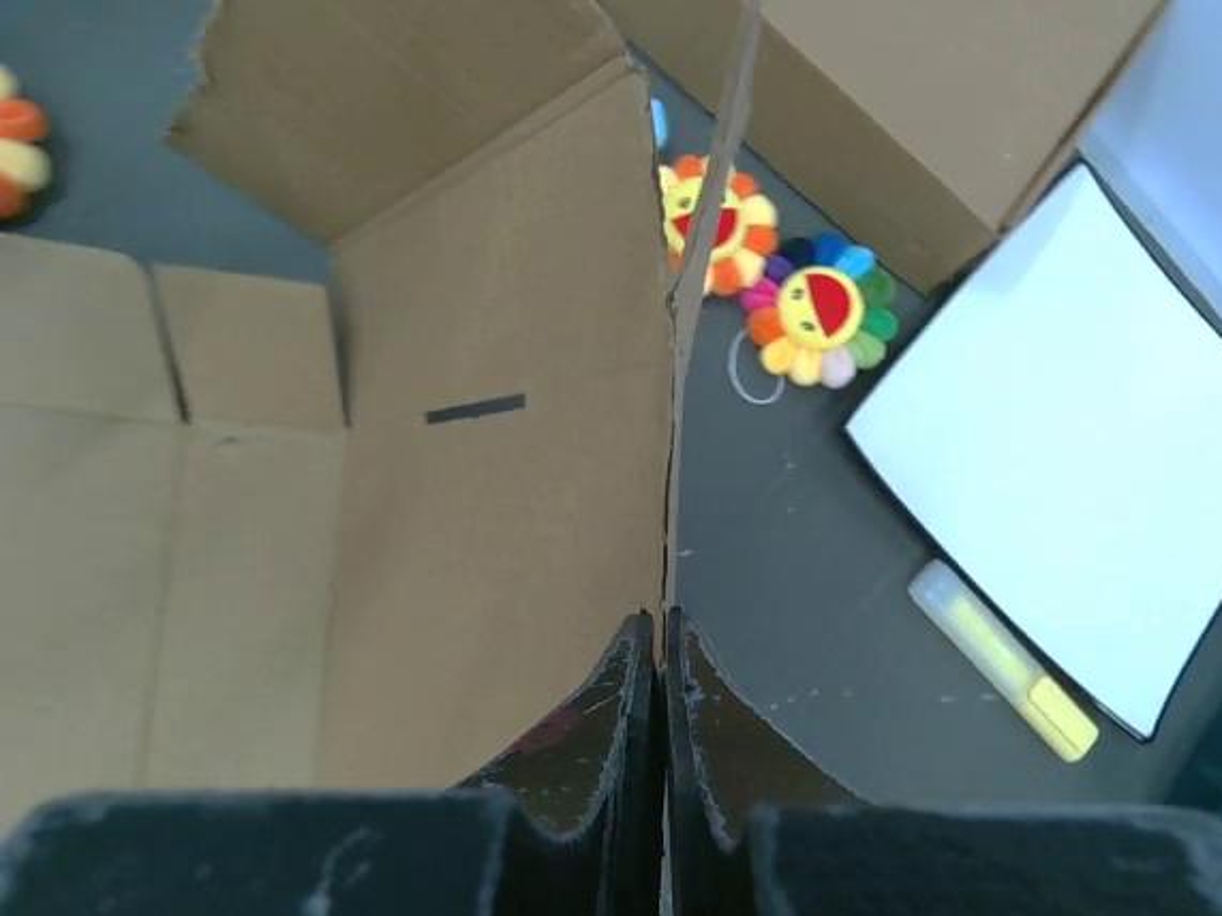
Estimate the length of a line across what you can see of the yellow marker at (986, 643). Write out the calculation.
True size ~ 11.6 cm
Edge pixels: (921, 574), (1088, 752)
Size in the image = sqrt((1088 - 921)**2 + (752 - 574)**2) = 244 px
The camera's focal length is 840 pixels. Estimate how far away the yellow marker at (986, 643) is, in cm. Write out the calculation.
Distance = focal length * true size / size in the image = 840 * 11.6 / 244 = 39.9 cm
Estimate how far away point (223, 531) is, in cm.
31.1
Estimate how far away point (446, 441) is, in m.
0.245
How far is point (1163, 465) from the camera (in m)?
0.431
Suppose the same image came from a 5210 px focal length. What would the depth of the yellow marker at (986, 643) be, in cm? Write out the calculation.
Distance = focal length * true size / size in the image = 5210 * 11.6 / 244 = 247.7 cm
